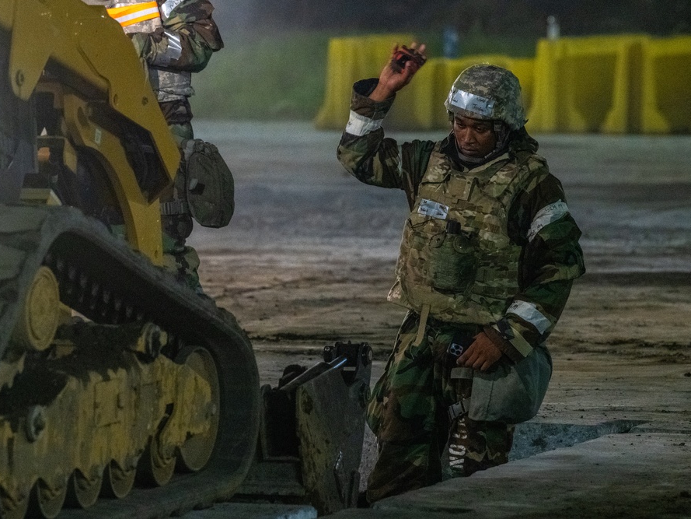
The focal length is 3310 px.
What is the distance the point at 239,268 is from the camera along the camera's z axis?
89.9 feet

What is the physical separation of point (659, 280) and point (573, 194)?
1308 cm

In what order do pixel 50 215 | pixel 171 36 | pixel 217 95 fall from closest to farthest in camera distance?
pixel 50 215 < pixel 171 36 < pixel 217 95

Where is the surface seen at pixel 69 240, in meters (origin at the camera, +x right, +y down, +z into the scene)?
(-0.78, -0.05, 9.36)

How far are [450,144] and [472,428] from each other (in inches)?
43.0

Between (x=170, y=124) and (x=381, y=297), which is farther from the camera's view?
(x=381, y=297)

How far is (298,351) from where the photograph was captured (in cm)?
1897

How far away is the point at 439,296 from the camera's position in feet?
41.1

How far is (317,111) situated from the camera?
71.1 metres

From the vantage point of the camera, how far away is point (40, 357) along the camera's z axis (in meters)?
9.52

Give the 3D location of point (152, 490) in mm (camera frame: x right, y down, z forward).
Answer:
(-626, 750, 10755)

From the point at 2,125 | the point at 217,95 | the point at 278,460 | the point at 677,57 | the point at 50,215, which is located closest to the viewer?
the point at 50,215

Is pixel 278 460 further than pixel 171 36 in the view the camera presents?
No

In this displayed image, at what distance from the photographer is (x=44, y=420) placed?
8.74 metres

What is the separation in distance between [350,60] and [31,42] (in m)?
49.8

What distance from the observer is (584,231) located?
3229 centimetres

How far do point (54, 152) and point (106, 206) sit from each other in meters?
0.91

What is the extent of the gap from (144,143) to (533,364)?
5.94ft

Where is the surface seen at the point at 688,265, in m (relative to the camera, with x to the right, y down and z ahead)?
(2.83, 0.05, 27.34)

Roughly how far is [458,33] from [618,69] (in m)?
23.9

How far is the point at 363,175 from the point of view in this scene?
42.3ft

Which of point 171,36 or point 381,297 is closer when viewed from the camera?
point 171,36

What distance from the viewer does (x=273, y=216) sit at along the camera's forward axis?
34.9 m
